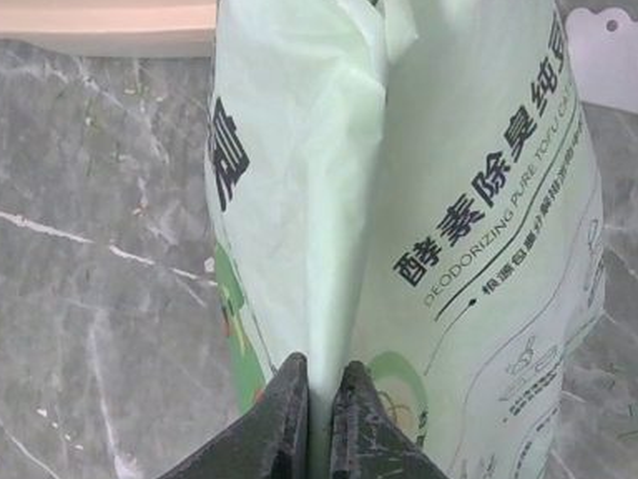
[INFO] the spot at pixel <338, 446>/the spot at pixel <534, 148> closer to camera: The spot at pixel <338, 446>.
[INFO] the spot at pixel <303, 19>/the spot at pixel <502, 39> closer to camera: The spot at pixel <303, 19>.
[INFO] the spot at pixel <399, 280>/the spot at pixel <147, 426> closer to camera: The spot at pixel <399, 280>.
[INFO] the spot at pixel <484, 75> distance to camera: 160 mm.
